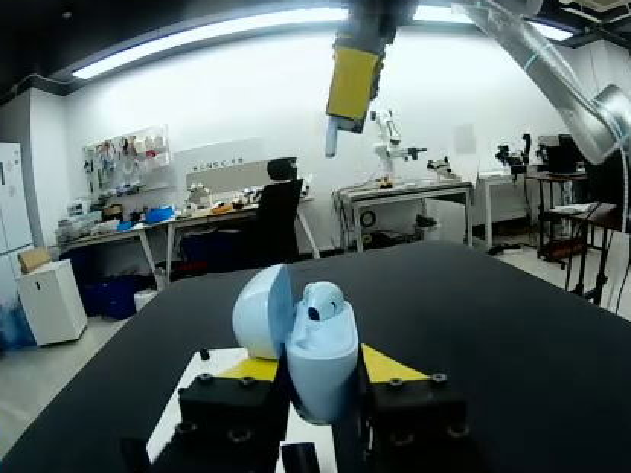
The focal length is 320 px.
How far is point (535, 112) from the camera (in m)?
3.086
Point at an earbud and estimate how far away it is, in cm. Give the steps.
Pixel: (323, 299)
Opposite edges: (304, 300), (343, 300)
Apparent size = 343 - 304 = 39 px
Real size ~ 1.5 cm
Distance = focal length * real size / apparent size = 320 * 1.5 / 39 = 12.3 cm
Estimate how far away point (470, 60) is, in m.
2.976
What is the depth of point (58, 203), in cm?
270.2
